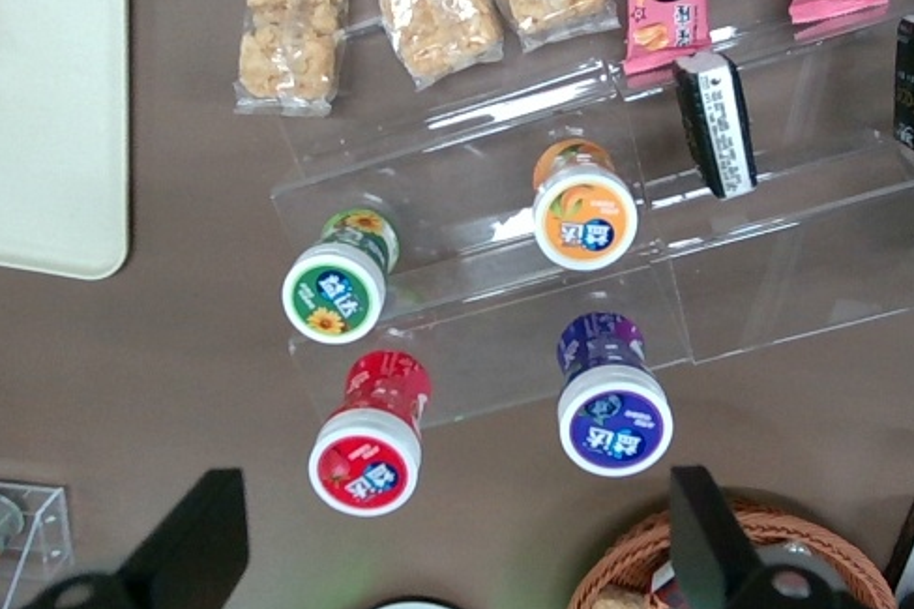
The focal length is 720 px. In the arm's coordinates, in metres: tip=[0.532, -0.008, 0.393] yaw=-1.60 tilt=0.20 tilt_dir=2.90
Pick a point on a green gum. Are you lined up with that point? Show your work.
Green gum: pixel (338, 293)
Going straight down, the gripper lands at: (520, 127)
Gap right in the picture ≈ -0.095 m
Gap up in the picture ≈ -0.057 m
Picture right, in the arm's axes = (cos(yaw), sin(yaw)) = (cos(-1.60), sin(-1.60)) = (-0.029, -1.000)
Picture up, in the arm's axes = (-sin(yaw), cos(yaw)) = (1.000, -0.029)
Move = gap right × picture right + gap up × picture up = -0.095 × (-0.029, -1.000) + (-0.057) × (1.000, -0.029) = (-0.054, 0.097) m
Target = tip + move = (0.532, -0.008) + (-0.054, 0.097) = (0.478, 0.089) m
Length of the move = √((-0.054)² + 0.097²) = 0.111 m
Lined up (within 0.02 m)? 0.111 ≥ 0.02, so no
